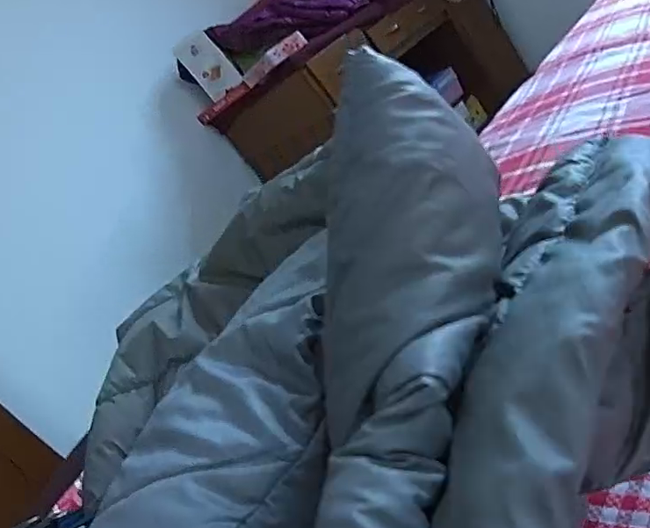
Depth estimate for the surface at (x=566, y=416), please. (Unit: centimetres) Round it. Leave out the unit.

8

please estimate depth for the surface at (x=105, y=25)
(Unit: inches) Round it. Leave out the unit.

69

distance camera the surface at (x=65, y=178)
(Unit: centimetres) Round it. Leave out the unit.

167

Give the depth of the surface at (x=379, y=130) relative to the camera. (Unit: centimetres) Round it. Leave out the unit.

12

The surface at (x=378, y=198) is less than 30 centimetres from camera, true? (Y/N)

Y

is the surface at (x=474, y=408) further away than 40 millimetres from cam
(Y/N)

Y

